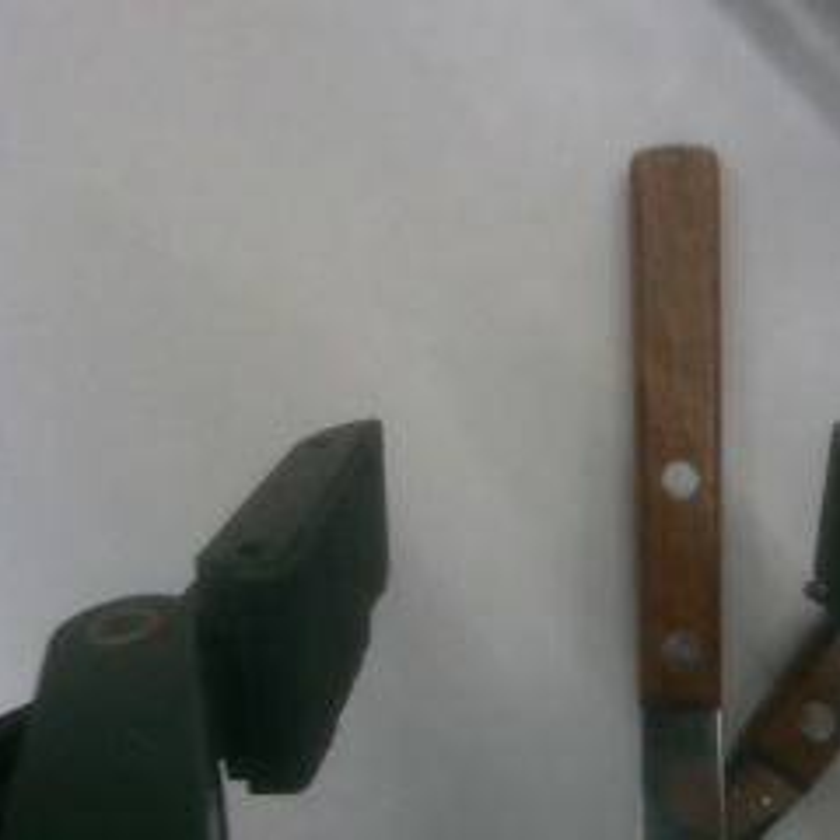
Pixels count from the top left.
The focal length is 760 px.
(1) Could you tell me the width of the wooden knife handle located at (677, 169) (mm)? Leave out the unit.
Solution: 14
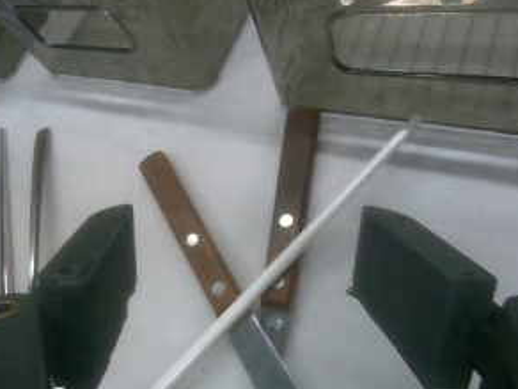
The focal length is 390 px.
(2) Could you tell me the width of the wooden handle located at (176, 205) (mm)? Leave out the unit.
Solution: 15
